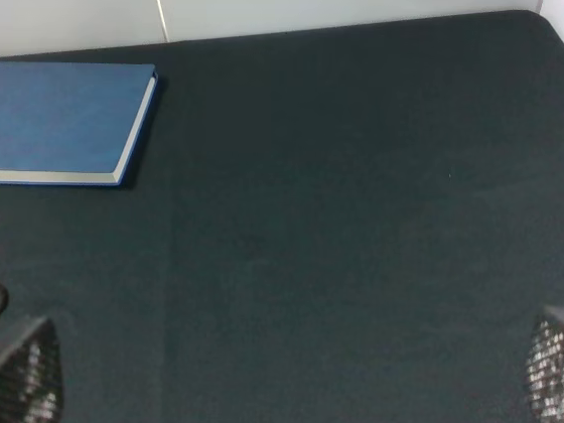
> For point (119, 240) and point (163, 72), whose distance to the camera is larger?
point (163, 72)
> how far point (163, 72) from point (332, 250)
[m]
0.273
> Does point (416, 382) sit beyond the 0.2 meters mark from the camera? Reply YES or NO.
YES
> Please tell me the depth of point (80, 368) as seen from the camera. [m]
0.396
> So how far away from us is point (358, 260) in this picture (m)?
0.438
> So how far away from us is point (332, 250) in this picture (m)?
0.445
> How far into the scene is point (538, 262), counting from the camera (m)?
0.430
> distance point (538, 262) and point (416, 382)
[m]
0.129
